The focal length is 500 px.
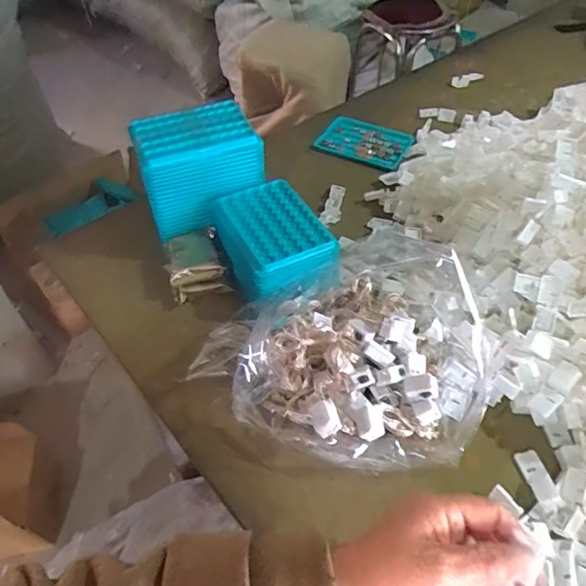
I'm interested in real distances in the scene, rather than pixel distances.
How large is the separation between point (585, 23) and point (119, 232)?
3.306 ft

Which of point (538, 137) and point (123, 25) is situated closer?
point (538, 137)

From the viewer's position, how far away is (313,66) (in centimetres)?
141.5

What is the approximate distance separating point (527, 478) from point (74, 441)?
3.608 ft

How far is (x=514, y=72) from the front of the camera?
0.886 meters

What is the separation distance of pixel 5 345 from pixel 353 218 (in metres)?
0.818

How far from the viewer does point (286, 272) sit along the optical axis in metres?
0.487

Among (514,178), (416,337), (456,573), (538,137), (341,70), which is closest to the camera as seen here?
(456,573)

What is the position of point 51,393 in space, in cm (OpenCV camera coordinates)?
(-57.3, 23.8, 118.9)

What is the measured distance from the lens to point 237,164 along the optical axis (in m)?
0.536

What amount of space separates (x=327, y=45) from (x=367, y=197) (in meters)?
0.958

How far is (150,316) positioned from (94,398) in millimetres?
794

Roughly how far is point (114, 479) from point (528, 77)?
3.824ft

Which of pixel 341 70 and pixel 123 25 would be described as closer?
pixel 341 70

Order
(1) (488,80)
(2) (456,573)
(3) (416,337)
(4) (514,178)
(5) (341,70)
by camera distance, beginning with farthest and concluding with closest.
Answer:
1. (5) (341,70)
2. (1) (488,80)
3. (4) (514,178)
4. (3) (416,337)
5. (2) (456,573)

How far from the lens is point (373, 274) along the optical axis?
0.536 meters

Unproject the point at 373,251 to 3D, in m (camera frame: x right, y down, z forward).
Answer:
(0.097, -0.050, 0.601)

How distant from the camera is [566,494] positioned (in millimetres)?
408

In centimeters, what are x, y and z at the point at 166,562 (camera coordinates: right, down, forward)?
(-7.8, 16.7, 31.1)

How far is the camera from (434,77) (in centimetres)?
87.5

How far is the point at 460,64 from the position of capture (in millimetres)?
894

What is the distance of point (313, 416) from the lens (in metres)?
0.413

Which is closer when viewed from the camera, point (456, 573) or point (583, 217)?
point (456, 573)
